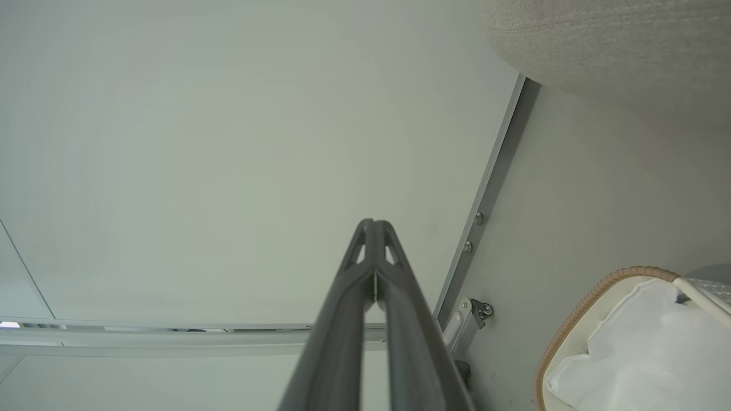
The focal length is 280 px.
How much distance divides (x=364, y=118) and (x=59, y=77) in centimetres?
61.7

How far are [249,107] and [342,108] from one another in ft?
0.643

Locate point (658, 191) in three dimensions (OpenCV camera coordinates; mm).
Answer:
(435, -20, 395)

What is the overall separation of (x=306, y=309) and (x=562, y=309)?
675 millimetres

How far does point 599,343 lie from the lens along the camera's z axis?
36.7cm

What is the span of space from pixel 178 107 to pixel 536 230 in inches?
32.45

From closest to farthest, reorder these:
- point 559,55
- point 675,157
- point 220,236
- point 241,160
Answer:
point 559,55
point 675,157
point 241,160
point 220,236

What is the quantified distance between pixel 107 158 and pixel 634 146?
1.021 meters

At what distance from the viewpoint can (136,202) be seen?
652mm

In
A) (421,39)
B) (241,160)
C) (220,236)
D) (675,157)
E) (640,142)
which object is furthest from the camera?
(220,236)

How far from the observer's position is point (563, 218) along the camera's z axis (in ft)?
1.834

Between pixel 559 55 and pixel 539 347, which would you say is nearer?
pixel 559 55

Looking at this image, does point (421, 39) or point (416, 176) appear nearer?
point (421, 39)

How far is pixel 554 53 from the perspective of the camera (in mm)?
234

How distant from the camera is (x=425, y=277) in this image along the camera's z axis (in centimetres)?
86.6

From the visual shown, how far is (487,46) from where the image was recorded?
0.573 m

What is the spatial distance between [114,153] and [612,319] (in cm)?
94.6

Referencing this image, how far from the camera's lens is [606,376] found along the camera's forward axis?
37.5 centimetres

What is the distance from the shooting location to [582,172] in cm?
52.4

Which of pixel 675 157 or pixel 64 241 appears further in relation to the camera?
pixel 64 241

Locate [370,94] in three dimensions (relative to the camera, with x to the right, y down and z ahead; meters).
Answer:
(0.014, -0.236, 0.597)

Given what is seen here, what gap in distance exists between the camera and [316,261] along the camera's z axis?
0.790m

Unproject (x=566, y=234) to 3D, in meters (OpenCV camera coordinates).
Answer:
(0.405, 0.061, 0.551)
